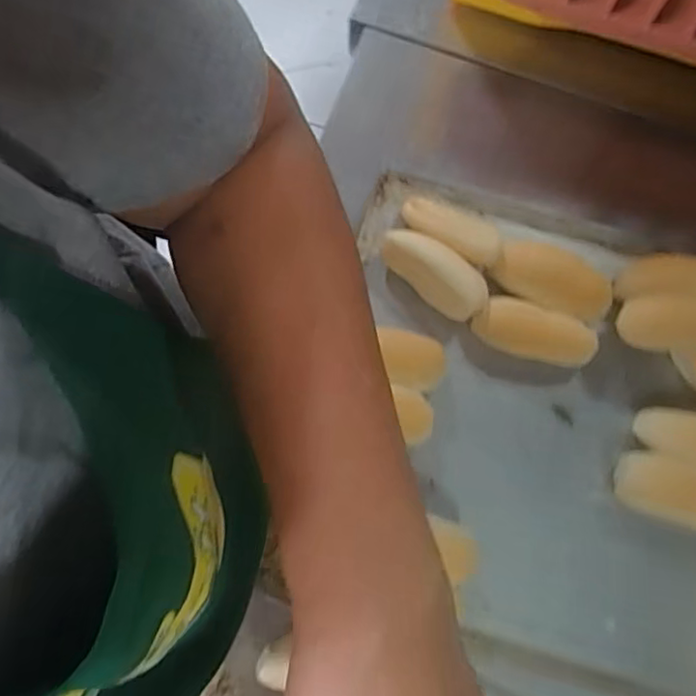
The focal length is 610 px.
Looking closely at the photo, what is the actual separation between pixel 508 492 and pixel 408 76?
0.367 meters

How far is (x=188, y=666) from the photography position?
27.4cm

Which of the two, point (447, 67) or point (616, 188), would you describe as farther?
point (616, 188)

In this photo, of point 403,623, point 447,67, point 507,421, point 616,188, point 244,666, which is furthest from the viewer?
point 616,188

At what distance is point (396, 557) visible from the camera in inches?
8.02

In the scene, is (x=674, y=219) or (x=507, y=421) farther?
(x=674, y=219)

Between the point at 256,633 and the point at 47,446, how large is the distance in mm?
294

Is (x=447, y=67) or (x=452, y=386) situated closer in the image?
(x=452, y=386)

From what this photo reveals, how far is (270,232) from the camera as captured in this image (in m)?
0.228

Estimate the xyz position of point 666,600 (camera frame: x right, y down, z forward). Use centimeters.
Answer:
(22.2, 17.6, 42.4)

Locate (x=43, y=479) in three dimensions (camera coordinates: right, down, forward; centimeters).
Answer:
(-8.2, 3.5, 16.2)

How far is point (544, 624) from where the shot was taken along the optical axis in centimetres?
41.7

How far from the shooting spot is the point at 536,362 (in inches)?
17.99

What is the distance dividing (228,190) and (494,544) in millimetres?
320

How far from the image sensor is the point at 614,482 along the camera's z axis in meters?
0.436

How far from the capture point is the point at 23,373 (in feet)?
0.521

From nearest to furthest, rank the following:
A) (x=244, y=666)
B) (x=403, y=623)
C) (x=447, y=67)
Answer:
(x=403, y=623)
(x=244, y=666)
(x=447, y=67)

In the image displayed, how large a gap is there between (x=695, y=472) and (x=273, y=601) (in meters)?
0.302

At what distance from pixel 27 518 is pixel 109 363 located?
5.5 cm

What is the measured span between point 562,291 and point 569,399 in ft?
0.263

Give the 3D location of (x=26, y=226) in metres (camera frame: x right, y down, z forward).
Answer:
(-0.086, -0.033, 0.165)

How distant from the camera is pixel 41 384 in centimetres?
16.4

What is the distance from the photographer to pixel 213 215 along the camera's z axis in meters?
0.233
